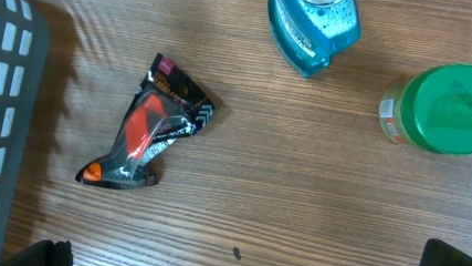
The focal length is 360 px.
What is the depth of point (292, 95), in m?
0.342
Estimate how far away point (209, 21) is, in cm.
34.6
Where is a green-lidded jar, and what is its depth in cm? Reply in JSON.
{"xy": [443, 109], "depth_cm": 25.2}
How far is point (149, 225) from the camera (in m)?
0.354
